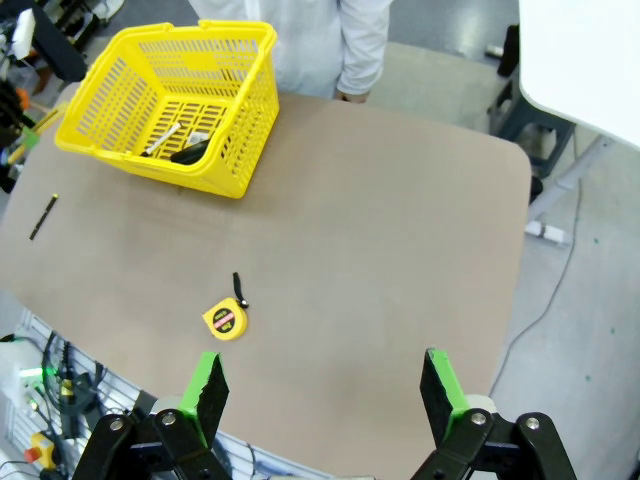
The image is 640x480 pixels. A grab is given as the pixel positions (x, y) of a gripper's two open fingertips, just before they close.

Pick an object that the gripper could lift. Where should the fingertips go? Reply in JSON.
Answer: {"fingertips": [[229, 346], [236, 292]]}

